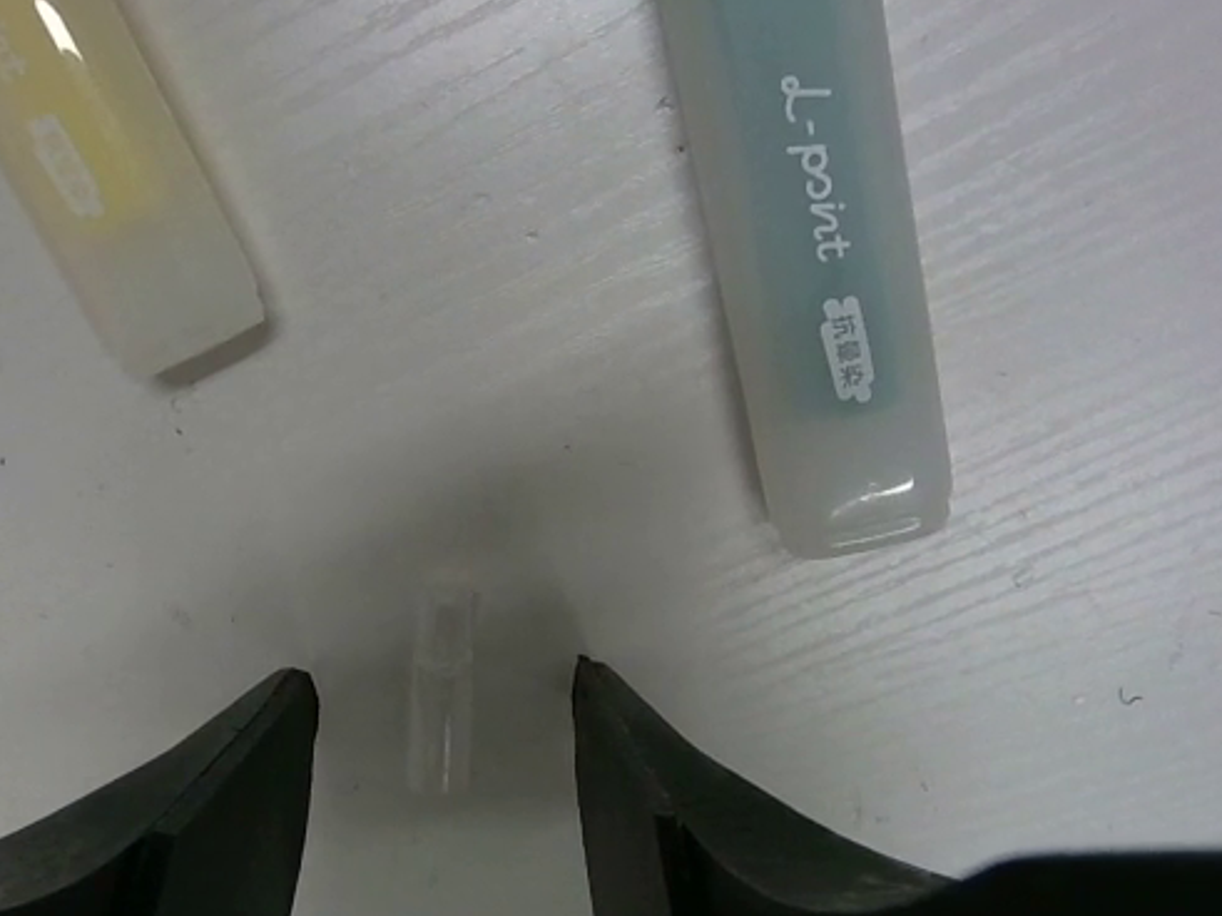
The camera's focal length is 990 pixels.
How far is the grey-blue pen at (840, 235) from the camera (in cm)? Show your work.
True size ≈ 2.4 cm
Edges: (714, 261), (914, 221)
Size in the image = √((914 − 714)² + (261 − 221)²) = 204 px
Distance from the camera = focal length × true size ÷ size in the image = 990 × 2.4 ÷ 204 = 11.6 cm
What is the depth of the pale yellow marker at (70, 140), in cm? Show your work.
True size ≈ 2.2 cm
Edges: (9, 176), (158, 90)
Size in the image = √((158 − 9)² + (176 − 90)²) = 172 px
Distance from the camera = focal length × true size ÷ size in the image = 990 × 2.2 ÷ 172 = 12.7 cm
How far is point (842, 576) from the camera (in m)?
0.14
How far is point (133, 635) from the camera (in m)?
0.16
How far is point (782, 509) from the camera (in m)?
0.14
